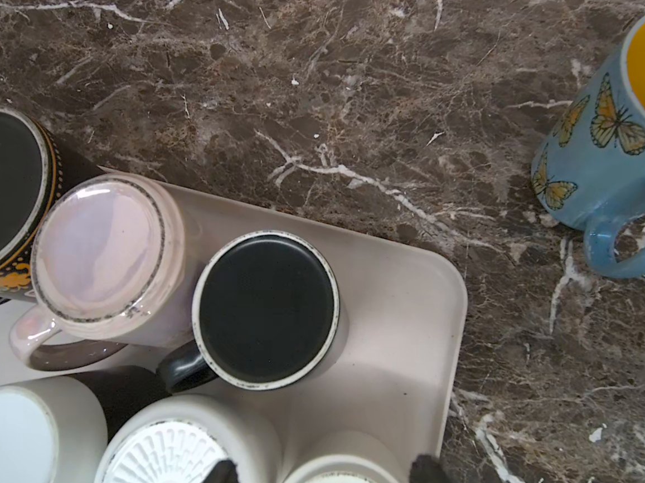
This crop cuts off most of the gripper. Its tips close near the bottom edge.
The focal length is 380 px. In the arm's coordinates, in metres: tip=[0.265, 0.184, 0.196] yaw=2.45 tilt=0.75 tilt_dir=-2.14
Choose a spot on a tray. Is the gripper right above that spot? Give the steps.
Tray: at (383, 391)
Where the gripper would land: (351, 414)
Gap right in the picture ~ 0.023 m
Gap up in the picture ~ 0.014 m
Picture right, in the arm's axes = (cos(yaw), sin(yaw)) = (cos(2.45), sin(2.45)) = (-0.770, 0.638)
Picture up, in the arm's axes = (-sin(yaw), cos(yaw)) = (-0.638, -0.770)
Move = gap right * picture right + gap up * picture up = 0.023 * (-0.770, 0.638) + 0.014 * (-0.638, -0.770) = (-0.027, 0.004) m
Target = tip + move = (0.265, 0.184) + (-0.027, 0.004) = (0.238, 0.188) m
Length of the move = sqrt((-0.027)**2 + 0.004**2) = 0.027 m
Lined up (within 0.02 m)? 0.027 >= 0.02, so no
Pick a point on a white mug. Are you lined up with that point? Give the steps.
White mug: at (116, 250)
Where the gripper would land: (351, 414)
Gap right in the picture ~ -0.112 m
Gap up in the picture ~ 0.082 m
Picture right, in the arm's axes = (cos(yaw), sin(yaw)) = (cos(2.45), sin(2.45)) = (-0.770, 0.638)
Picture up, in the arm's axes = (-sin(yaw), cos(yaw)) = (-0.638, -0.770)
Move = gap right * picture right + gap up * picture up = -0.112 * (-0.770, 0.638) + 0.082 * (-0.638, -0.770) = (0.034, -0.135) m
Target = tip + move = (0.265, 0.184) + (0.034, -0.135) = (0.299, 0.049) m
Length of the move = sqrt(0.034**2 + (-0.135)**2) = 0.139 m
Lined up (within 0.02 m)? 0.139 >= 0.02, so no
